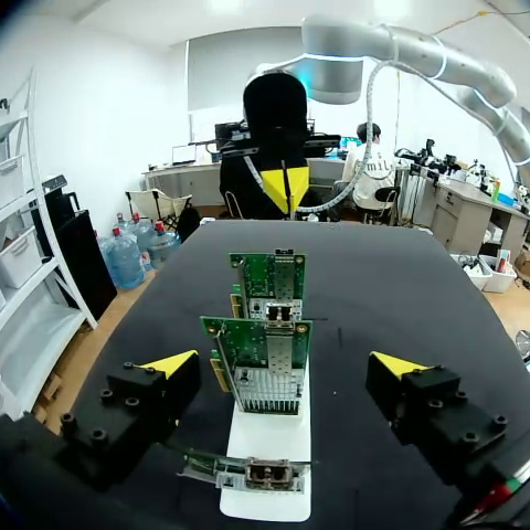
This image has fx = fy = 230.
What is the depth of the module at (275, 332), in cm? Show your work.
Real size ≈ 5.9 cm
Opposite edges: (213, 337), (311, 330)
Apparent size = √((311 - 213)² + (337 - 330)²) = 98 px
Depth = focal length · real size / apparent size = 230 · 5.9 / 98 = 13.8 cm
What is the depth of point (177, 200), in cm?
187.8
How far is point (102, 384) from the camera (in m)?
0.211
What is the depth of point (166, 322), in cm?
32.0
